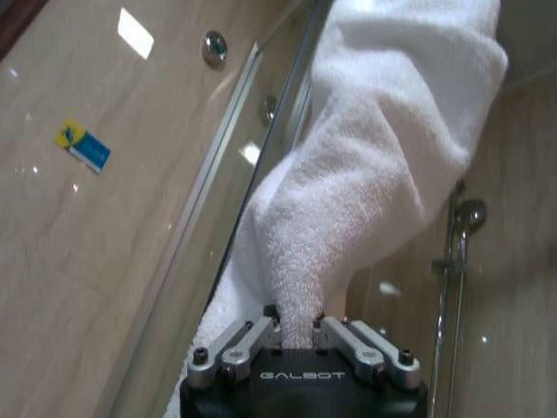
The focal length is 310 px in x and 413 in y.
Find the distance between the spot at pixel x=6, y=43 and the camera.
It's about 772 millimetres away.

Find the distance between the spot at pixel x=517, y=115 and the camera.
It's about 1154 millimetres away.

Find the distance between the spot at pixel x=158, y=51 and the camera.
It's about 1013 millimetres away.

Find the distance between the spot at pixel x=507, y=413 and the camera.
It's about 830 millimetres away.

Find the distance between the spot at pixel x=272, y=69 and the camera.
It's about 1161 millimetres away.

Find the distance between the spot at pixel x=170, y=217 and the camera.
It's about 956 millimetres away.

Quick one: depth of the spot at pixel x=479, y=215?
1112 millimetres from the camera.

How far do you reckon the spot at pixel x=158, y=51 is from the spot at pixel x=517, y=115?
They're about 1316 millimetres apart.

